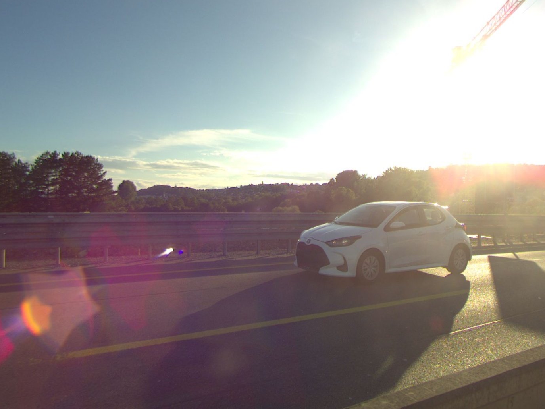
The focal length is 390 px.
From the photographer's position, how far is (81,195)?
77.7 metres

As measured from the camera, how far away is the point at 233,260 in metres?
9.12

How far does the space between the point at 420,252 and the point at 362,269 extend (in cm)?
137

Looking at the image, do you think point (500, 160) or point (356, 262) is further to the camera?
point (500, 160)

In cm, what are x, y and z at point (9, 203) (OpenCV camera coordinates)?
(-4936, -14, 7386)

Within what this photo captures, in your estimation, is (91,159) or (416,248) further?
(91,159)

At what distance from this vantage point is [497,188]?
56.1 feet

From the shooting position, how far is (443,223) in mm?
8352

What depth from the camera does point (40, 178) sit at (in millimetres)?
75697

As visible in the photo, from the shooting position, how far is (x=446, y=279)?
728 centimetres

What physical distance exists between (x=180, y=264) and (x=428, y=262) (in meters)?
5.18

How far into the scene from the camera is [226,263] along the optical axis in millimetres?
8661

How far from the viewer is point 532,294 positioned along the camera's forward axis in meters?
6.25

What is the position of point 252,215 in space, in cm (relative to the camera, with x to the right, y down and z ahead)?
(-56, 31, 1084)

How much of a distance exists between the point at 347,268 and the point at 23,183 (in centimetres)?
8355

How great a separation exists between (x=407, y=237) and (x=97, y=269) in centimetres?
606

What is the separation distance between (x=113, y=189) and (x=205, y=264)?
77446 millimetres

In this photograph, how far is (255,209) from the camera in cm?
1091

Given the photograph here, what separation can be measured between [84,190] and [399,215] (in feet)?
254

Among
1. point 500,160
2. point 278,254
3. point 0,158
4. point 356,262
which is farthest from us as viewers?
point 0,158

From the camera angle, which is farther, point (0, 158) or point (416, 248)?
point (0, 158)

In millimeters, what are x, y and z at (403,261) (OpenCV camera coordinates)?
(2527, 1046, 7515)

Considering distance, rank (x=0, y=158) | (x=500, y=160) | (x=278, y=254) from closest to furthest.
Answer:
(x=278, y=254) < (x=500, y=160) < (x=0, y=158)
